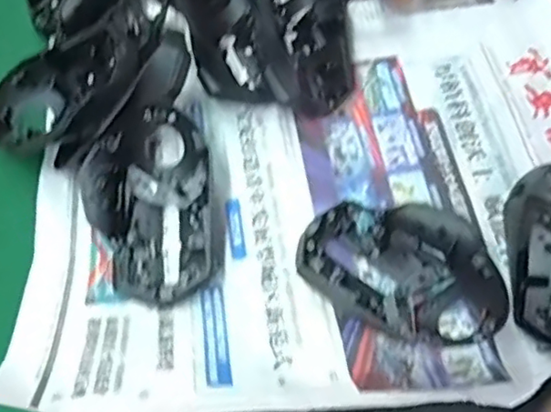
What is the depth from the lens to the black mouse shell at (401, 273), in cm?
34.0
